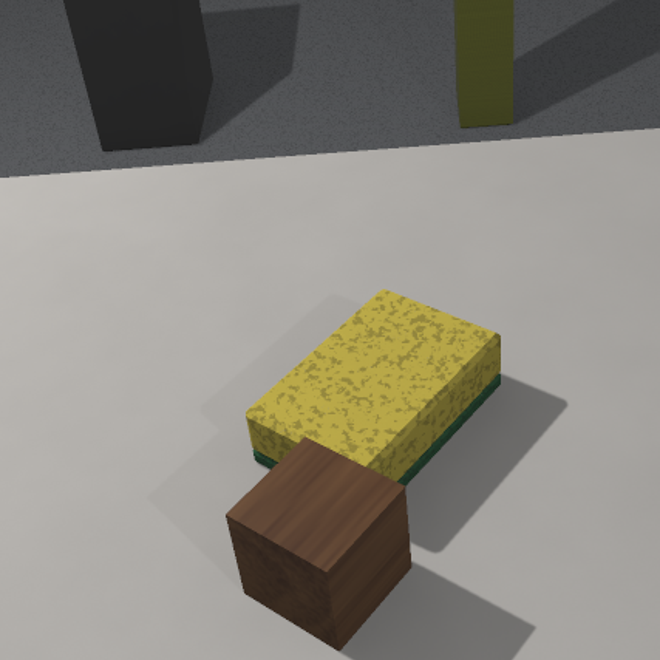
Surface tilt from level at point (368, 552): 90°
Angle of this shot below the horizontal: 40°
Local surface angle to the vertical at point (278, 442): 1°
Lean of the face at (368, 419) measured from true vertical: 90°
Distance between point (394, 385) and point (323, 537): 9 centimeters
